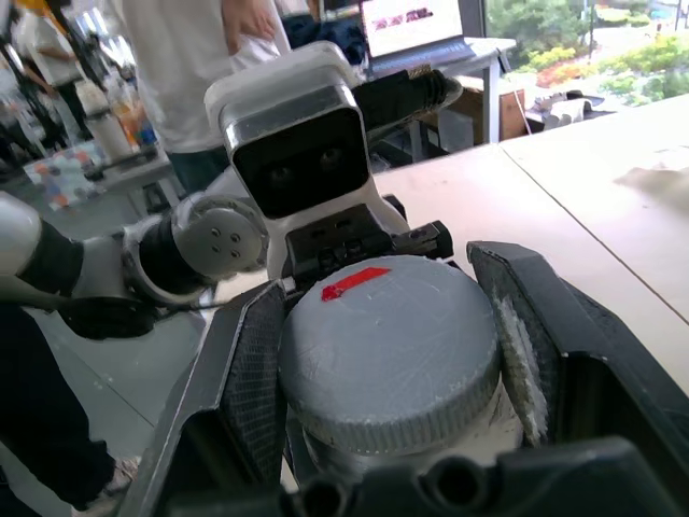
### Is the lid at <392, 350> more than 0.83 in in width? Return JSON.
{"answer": true}

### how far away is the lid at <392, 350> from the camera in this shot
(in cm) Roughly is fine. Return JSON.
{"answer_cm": 9}

